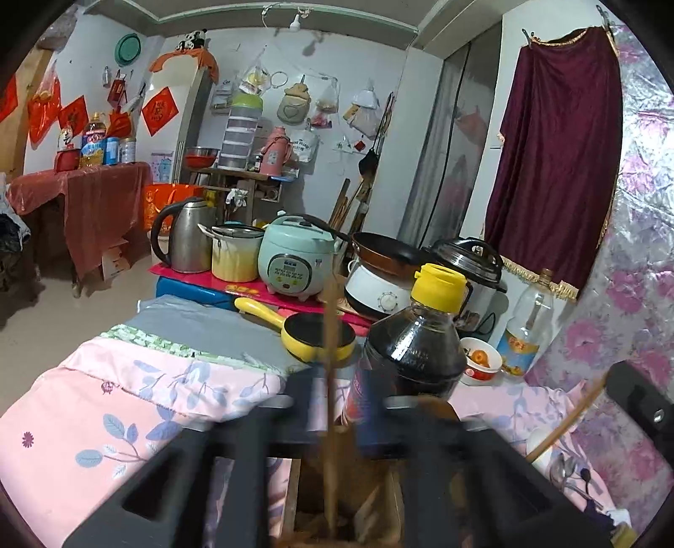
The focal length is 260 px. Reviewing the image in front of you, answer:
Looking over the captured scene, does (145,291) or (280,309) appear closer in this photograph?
(280,309)

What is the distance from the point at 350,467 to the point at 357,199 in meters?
2.074

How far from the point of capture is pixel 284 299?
0.699 metres

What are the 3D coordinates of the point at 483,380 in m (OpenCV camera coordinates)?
(0.307, 0.199, 0.462)

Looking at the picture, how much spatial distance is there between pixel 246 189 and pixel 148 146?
105.3 centimetres

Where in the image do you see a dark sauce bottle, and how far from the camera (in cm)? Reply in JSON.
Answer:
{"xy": [415, 350], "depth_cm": 15.1}

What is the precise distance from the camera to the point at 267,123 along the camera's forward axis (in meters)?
1.785

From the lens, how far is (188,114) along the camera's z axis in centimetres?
146.7

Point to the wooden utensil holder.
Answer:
(337, 519)

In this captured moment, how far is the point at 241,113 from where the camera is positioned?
1.431 metres

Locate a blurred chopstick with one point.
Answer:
[331, 421]

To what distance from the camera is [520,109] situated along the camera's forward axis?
2.002 ft

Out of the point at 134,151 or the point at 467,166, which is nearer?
the point at 134,151

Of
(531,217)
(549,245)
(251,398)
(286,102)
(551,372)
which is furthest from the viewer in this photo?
(286,102)

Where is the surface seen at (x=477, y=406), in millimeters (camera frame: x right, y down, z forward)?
(259, 223, 398)

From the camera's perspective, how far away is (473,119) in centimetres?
169.5

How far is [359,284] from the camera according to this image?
697 millimetres

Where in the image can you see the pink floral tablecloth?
[127, 421]

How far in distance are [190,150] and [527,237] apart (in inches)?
78.21

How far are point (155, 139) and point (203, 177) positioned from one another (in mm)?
578

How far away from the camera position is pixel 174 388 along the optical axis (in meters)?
0.295
